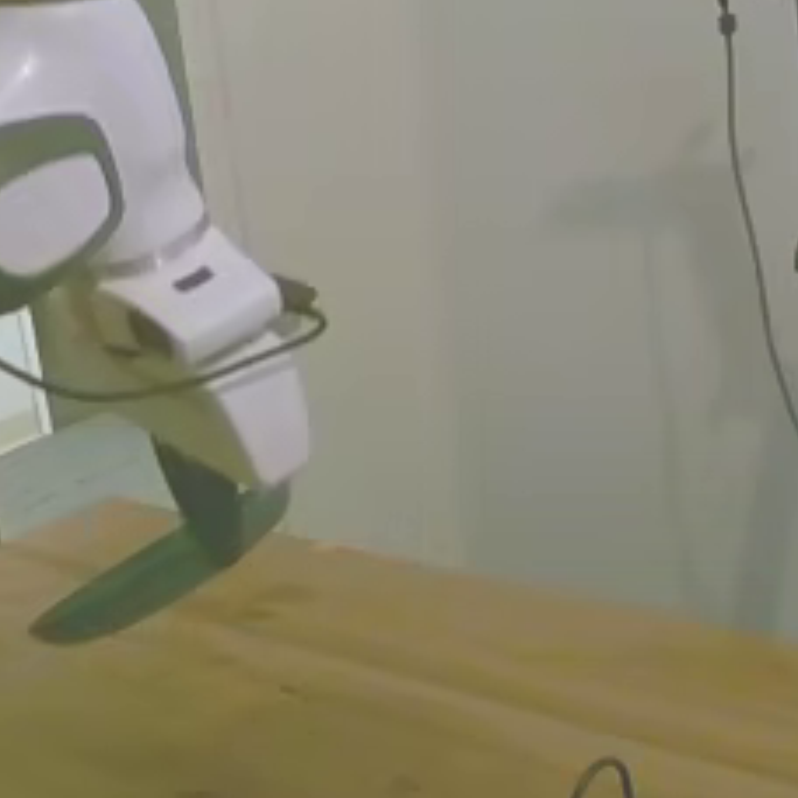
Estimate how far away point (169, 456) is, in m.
0.787
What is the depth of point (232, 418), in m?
0.672
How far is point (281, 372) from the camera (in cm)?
68.5
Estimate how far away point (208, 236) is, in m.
0.708
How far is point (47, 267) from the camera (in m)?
0.618
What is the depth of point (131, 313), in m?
0.678
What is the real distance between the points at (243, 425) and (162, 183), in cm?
12.5
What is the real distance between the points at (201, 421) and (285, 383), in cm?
5.5
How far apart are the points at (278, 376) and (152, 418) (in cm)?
10.8
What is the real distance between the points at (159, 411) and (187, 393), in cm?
3.9
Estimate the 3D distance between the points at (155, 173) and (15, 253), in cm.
9.5
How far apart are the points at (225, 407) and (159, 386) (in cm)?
7.6
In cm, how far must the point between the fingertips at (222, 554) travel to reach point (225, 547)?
1.5
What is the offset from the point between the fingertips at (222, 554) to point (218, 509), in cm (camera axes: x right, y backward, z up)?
0.0, 3.2, 3.1
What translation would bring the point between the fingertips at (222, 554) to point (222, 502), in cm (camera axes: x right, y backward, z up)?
0.2, 3.3, 3.5
